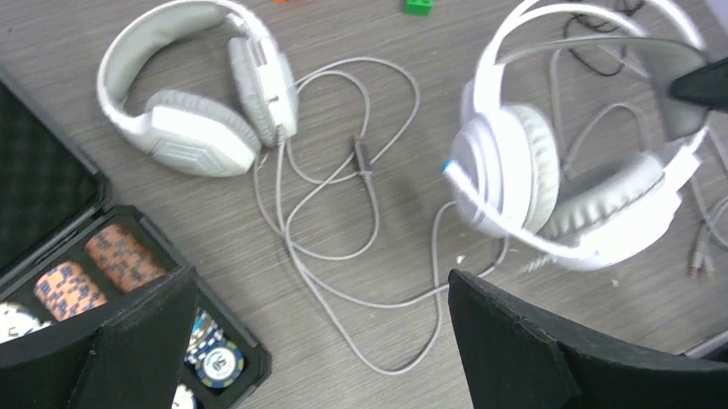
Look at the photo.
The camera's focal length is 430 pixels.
Operator: If this photo were rotated 180 degrees, which side would the white headset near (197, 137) be on, left or right?
Robot: right
Operator: Swinging the camera to the left, is the white headset lost from view earlier or later than the middle of the current shot?
Robot: later
